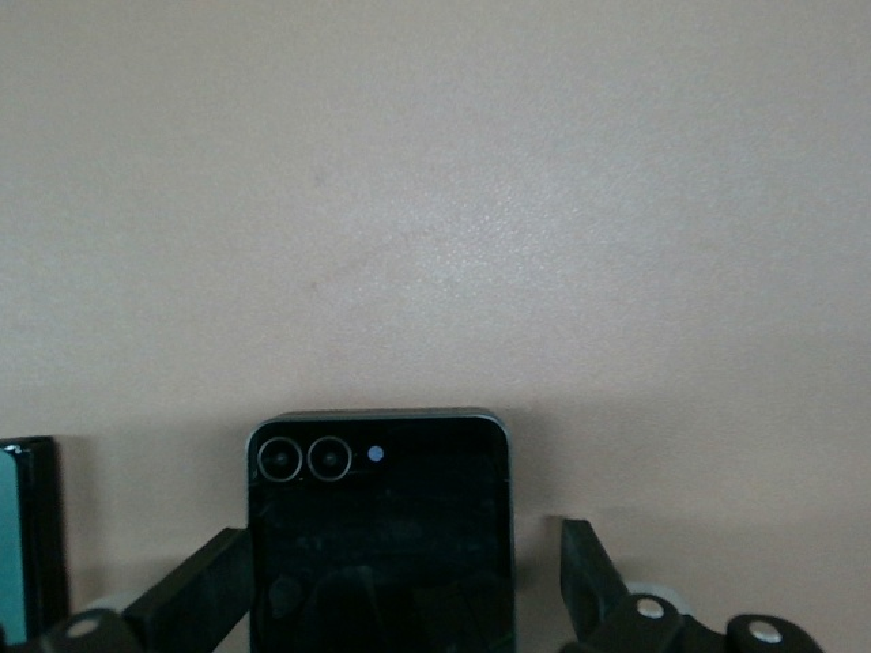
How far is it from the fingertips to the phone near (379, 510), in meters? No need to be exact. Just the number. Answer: 0.03
